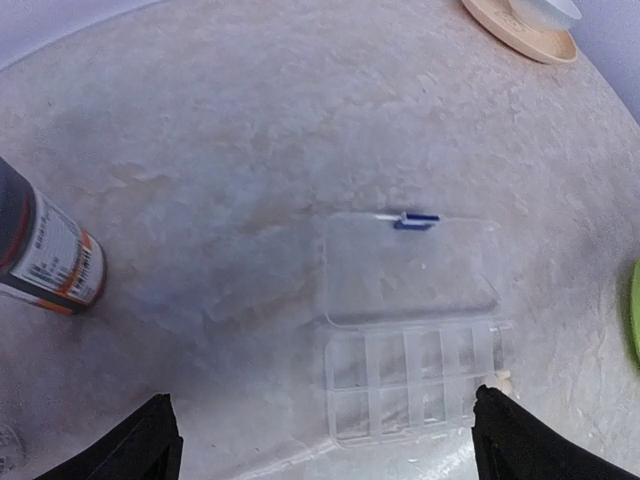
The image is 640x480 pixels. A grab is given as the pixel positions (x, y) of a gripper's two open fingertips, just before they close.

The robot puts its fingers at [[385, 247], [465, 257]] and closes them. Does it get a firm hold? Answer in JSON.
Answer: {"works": false, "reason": "misses"}

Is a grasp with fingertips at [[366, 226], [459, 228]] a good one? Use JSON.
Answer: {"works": true}

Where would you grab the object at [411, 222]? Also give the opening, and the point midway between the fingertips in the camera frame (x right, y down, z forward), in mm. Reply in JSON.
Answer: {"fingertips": [[414, 246], [416, 206]], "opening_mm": 29, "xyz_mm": [63, -10, 230]}

